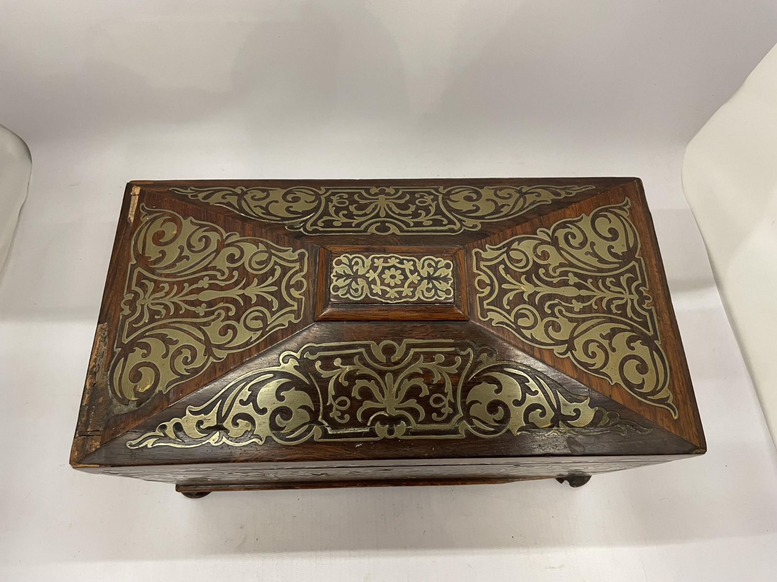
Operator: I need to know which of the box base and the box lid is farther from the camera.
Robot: The box base, by depth.
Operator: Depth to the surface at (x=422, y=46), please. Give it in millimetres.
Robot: Maybe 498 mm.
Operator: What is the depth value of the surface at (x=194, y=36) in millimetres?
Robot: I'd say 488 mm.
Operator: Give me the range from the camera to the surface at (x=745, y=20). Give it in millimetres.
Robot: Depth: 492 mm.
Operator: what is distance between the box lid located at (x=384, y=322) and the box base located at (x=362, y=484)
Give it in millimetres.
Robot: approx 120 mm
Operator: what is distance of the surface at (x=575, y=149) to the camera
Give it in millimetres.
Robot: Roughly 554 mm from the viewpoint.
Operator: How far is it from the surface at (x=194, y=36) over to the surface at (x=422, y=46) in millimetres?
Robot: Around 158 mm.
